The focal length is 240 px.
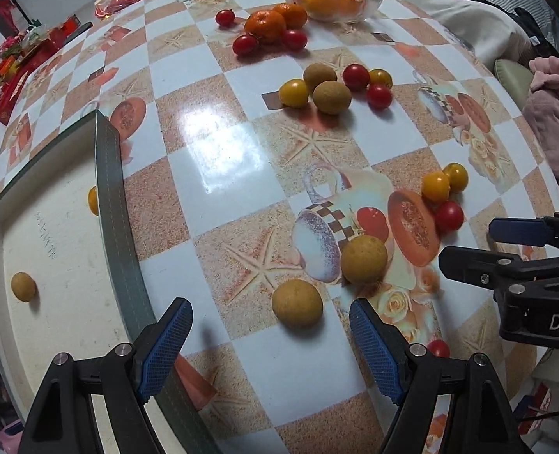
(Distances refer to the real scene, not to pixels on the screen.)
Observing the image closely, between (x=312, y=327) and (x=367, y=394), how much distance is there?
2.40 inches

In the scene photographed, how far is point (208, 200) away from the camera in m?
0.145

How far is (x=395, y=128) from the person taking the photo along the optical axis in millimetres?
161

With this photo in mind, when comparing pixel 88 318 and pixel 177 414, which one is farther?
pixel 88 318

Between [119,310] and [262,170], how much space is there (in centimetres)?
11.7

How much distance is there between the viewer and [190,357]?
122mm

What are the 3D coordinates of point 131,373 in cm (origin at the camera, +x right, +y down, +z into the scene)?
(-5.0, 5.0, 5.9)

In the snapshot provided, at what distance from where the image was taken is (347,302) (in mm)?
131

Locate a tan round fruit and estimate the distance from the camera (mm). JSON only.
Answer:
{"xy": [298, 302], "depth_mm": 112}

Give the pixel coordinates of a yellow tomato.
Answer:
[93,200]

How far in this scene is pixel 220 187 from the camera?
147 mm

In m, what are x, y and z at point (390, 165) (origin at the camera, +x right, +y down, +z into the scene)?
(0.078, -0.044, 0.153)

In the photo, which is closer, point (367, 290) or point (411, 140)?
point (367, 290)

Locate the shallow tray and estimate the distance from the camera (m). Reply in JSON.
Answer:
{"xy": [110, 188], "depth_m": 0.127}

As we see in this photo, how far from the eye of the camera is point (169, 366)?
79 millimetres

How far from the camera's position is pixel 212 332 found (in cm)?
12.6

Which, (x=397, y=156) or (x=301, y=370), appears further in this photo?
(x=397, y=156)

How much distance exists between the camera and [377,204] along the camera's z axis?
146mm

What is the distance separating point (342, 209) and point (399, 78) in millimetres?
156

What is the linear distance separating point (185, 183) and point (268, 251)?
0.070 meters
